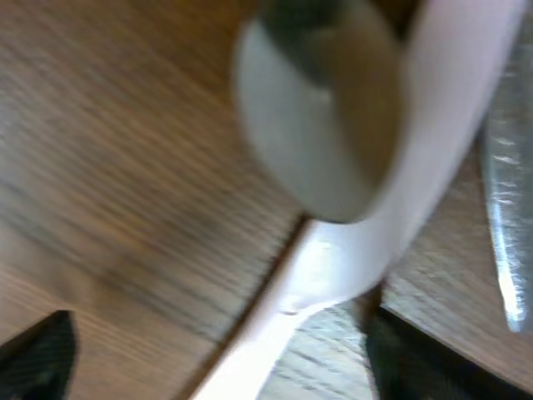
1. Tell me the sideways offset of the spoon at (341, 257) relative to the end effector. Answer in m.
0.029 meters right.
